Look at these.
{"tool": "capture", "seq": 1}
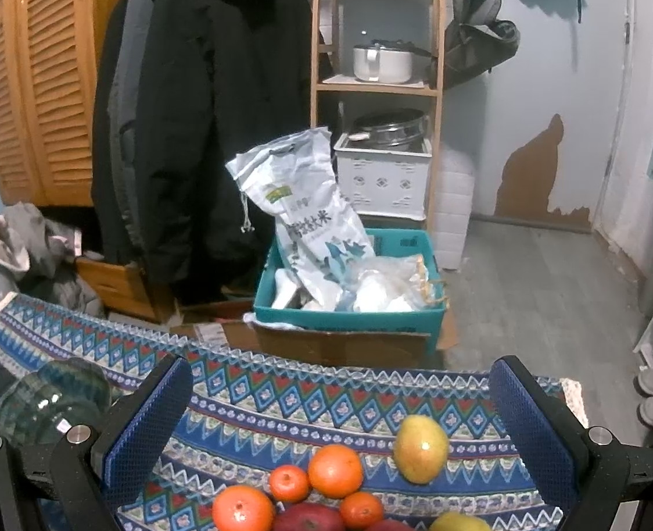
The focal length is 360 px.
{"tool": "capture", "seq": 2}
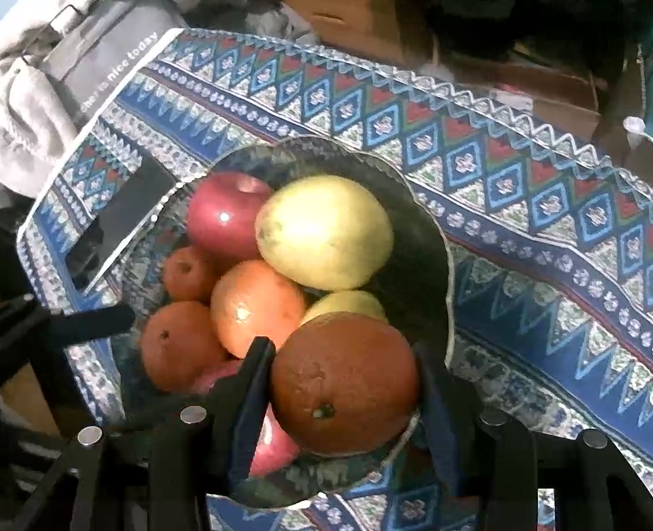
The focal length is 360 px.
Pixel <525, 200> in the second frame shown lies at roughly 21.6 centimetres from the camera.
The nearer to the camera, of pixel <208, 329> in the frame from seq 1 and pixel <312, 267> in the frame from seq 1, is pixel <312, 267> in the frame from seq 1.
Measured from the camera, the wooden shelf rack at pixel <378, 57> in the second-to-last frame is 71.3 centimetres away.
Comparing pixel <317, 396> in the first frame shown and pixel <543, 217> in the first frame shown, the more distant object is pixel <543, 217> in the first frame shown.
